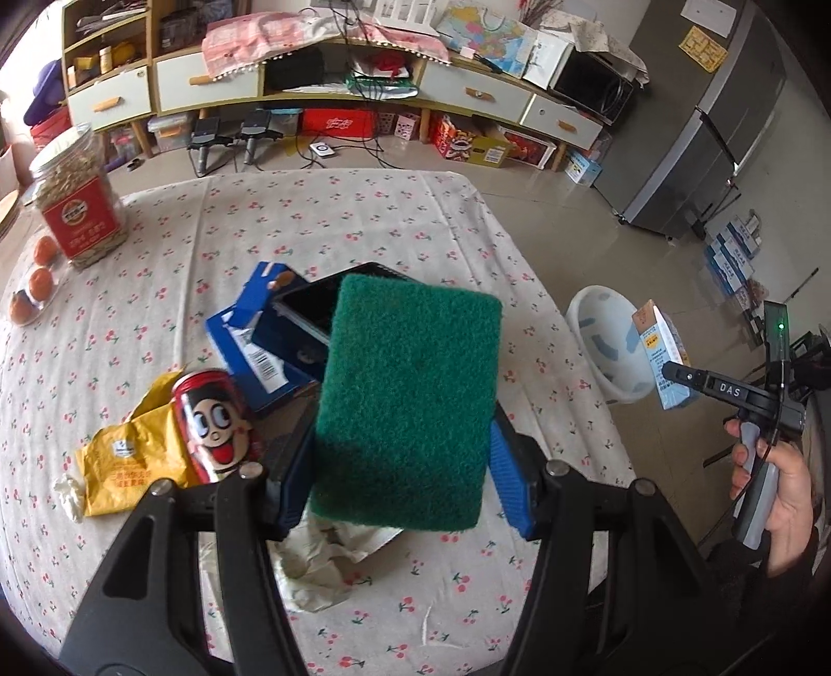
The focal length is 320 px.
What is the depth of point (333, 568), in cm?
14.7
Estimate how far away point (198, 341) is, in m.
0.225
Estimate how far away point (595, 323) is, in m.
0.489
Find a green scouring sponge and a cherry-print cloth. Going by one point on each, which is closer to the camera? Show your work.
Green scouring sponge: at (408, 398), depth ≈ 9.8 cm
Cherry-print cloth: at (445, 592), depth ≈ 17.1 cm
Depths: 9.8 < 17.1
Closer to the camera: green scouring sponge
